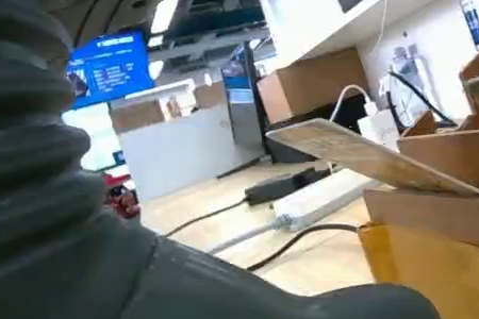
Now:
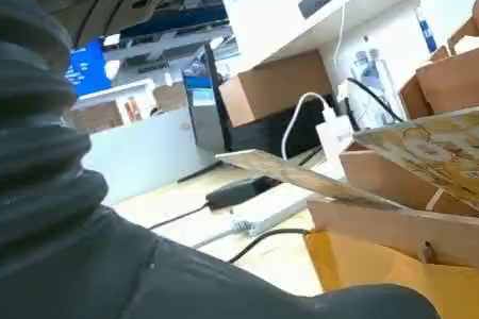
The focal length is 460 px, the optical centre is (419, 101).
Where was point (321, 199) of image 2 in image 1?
[380, 188]
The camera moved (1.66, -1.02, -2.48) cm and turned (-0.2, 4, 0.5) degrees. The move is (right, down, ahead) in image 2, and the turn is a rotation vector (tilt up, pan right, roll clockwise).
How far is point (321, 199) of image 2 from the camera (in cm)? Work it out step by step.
Same point in image 1: (380, 188)
Lens distortion: small
Corrected for the turn = (380, 188) rotated by (0.2, -4, -0.5) degrees = (348, 188)
Disparity in x = 348 - 321 = 27 px
Pixels from centre = 348 - 419 = -71 px
Depth = (focal length * move right - pixels from centre * move ahead) / disparity = (460 * 1.66 - (-71) * (-2.48)) / 27 = (763.6 - 176.08) / 27 = 587.52 / 27 = 21.8 cm
